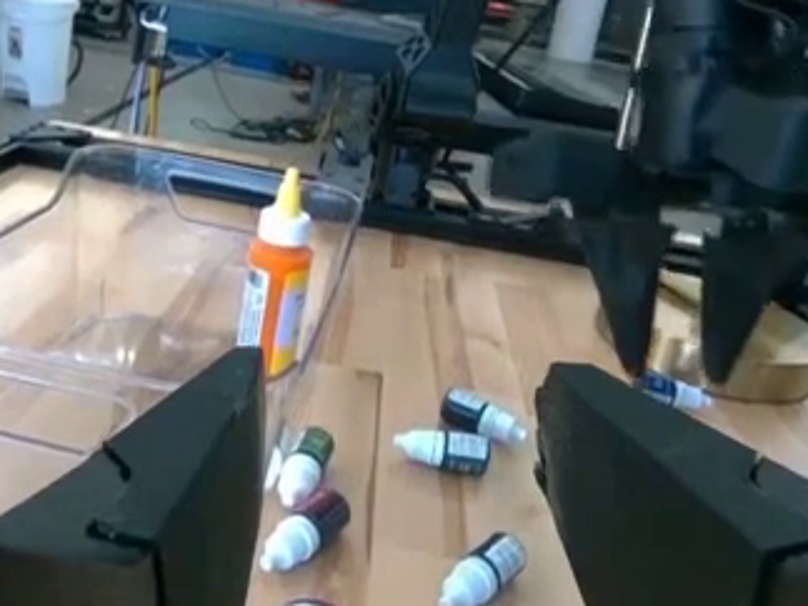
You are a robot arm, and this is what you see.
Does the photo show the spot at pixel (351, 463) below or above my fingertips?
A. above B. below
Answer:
B
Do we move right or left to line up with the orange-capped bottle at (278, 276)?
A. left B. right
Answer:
A
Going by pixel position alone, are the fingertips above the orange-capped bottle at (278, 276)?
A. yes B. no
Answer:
B
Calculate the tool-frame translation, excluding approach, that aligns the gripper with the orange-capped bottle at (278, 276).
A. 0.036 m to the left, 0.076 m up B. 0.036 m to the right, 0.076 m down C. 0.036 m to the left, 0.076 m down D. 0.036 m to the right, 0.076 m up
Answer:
C
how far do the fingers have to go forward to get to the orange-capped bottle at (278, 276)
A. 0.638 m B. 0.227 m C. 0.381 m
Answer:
B
